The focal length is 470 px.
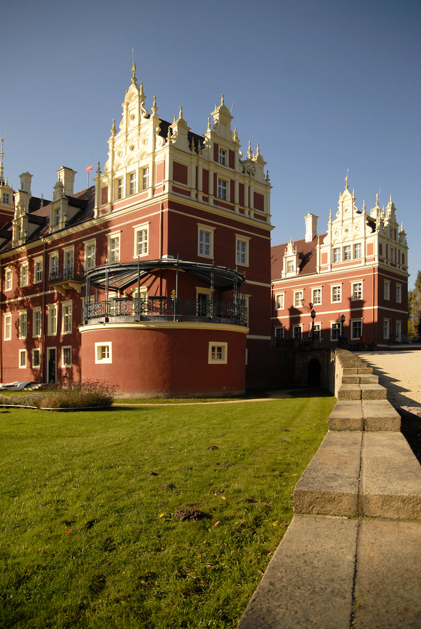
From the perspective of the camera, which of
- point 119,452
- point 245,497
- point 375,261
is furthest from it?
point 375,261

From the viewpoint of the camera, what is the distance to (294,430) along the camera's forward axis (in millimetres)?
10789

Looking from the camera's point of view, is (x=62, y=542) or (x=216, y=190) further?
(x=216, y=190)

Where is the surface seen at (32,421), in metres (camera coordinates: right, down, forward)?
(-5.06, 3.03, 13.28)

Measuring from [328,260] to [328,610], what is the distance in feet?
149

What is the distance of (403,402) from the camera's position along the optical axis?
13.2 m

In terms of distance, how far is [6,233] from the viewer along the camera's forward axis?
44125 mm

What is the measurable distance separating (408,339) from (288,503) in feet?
138

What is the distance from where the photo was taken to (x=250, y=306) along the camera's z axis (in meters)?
30.7

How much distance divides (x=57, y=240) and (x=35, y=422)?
2469 centimetres

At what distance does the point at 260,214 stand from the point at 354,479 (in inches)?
1114

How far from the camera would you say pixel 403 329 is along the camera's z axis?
45.3 metres

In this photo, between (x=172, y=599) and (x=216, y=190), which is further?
(x=216, y=190)

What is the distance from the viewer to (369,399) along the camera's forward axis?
9750mm

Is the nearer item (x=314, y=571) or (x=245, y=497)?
(x=314, y=571)

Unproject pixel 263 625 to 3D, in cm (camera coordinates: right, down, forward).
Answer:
(30, 174, 263)

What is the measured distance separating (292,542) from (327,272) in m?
44.1

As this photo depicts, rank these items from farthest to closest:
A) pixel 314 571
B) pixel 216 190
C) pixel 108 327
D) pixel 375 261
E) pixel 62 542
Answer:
pixel 375 261 → pixel 216 190 → pixel 108 327 → pixel 62 542 → pixel 314 571

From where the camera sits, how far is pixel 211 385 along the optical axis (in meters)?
23.0

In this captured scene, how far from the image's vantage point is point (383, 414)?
7207mm

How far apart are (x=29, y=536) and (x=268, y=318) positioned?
27.5 m

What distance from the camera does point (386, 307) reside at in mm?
42688

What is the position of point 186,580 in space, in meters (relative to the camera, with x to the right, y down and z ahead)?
(-0.21, 2.29, 4.04)
